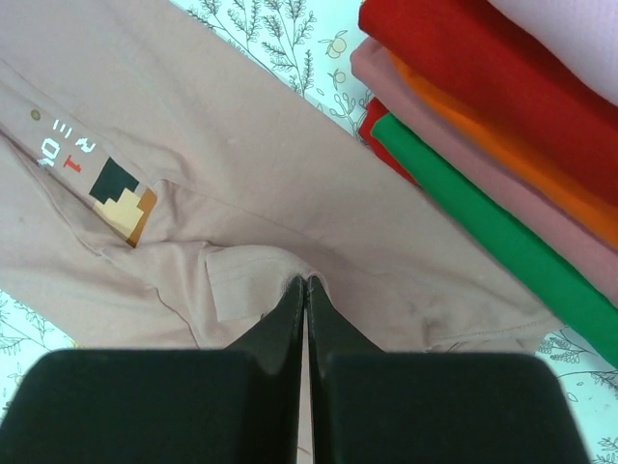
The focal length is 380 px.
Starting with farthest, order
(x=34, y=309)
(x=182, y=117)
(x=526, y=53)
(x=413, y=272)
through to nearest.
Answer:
1. (x=34, y=309)
2. (x=182, y=117)
3. (x=413, y=272)
4. (x=526, y=53)

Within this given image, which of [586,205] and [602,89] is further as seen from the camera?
[586,205]

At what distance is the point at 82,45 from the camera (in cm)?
26.2

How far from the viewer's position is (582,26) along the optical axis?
9.9 centimetres

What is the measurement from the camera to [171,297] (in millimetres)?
262

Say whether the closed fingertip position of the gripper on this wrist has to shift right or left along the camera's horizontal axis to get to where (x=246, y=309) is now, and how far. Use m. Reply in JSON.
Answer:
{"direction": "left", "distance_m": 0.031}

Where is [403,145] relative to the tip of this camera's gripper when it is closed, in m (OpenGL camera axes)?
(0.050, 0.066, -0.048)

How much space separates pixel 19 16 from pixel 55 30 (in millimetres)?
27

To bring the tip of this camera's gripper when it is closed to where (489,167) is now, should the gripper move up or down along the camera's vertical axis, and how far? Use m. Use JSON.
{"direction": "up", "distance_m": 0.049}

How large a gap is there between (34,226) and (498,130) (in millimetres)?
308

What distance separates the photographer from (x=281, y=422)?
56 millimetres

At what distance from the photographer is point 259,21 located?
0.816 feet

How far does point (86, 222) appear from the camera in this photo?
27.6 cm

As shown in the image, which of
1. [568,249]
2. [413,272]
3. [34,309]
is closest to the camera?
[568,249]

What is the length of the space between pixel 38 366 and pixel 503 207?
18.3 cm

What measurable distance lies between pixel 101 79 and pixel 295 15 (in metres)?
0.14

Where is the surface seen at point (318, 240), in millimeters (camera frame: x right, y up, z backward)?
(6, -3, -259)

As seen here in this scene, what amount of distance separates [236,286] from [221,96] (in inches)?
5.41

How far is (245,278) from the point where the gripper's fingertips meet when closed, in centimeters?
5.3

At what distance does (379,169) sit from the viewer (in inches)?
9.05

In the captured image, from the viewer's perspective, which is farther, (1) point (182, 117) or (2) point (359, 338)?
(1) point (182, 117)

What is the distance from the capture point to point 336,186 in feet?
0.83

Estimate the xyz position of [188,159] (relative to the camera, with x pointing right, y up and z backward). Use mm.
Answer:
(-83, 52, -260)

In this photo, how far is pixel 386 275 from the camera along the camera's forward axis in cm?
25.1

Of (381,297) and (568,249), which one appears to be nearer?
(568,249)

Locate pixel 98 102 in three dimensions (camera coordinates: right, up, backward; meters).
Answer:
(-0.148, 0.094, -0.264)

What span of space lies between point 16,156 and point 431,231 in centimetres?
29.5
